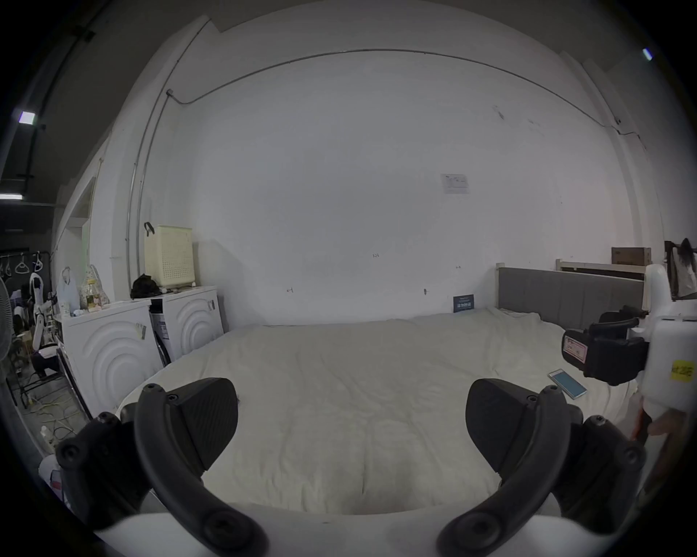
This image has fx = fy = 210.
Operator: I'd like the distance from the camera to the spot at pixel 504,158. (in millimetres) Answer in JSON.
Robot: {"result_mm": 1253}
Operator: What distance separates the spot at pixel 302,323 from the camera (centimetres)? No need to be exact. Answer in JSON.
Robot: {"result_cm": 150}
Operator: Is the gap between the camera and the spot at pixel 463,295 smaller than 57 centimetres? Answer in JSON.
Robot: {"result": false}
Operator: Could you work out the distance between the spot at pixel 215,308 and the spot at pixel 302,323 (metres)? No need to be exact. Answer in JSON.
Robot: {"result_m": 0.70}
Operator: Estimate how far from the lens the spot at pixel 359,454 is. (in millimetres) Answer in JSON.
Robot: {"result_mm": 359}
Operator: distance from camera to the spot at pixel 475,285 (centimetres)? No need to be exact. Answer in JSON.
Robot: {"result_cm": 137}
